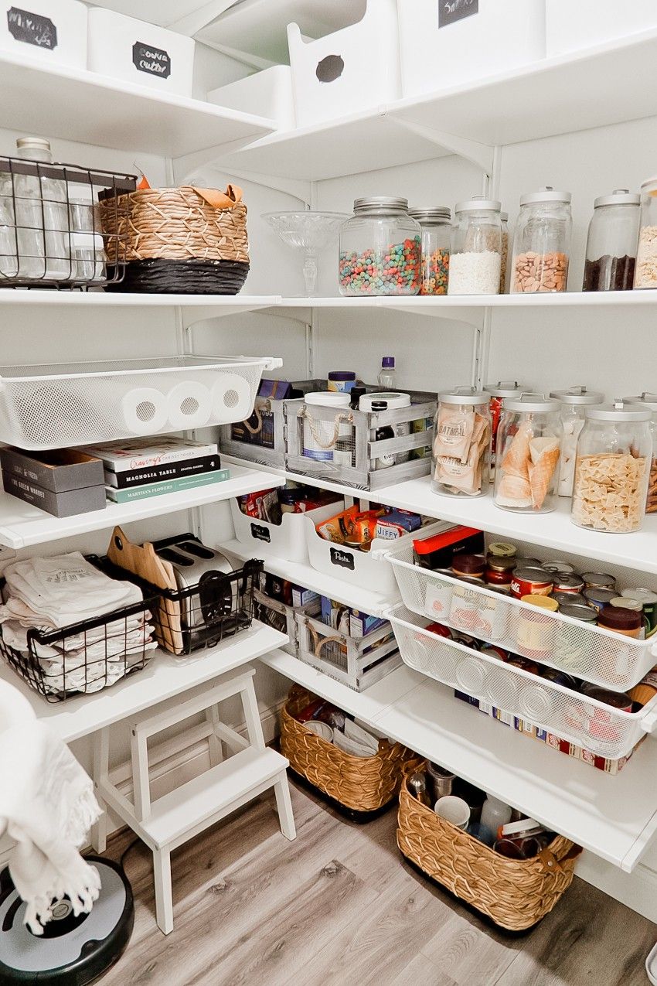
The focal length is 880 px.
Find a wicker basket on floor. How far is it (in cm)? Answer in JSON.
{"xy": [484, 866], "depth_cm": 174.3}
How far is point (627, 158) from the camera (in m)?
1.60
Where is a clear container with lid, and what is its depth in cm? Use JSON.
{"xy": [528, 454], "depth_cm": 159.7}
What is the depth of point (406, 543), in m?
1.82
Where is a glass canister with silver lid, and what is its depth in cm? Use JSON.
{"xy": [573, 429], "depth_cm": 163.5}
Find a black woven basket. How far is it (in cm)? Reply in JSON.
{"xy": [182, 277], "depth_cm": 163.1}
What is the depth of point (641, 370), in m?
1.65
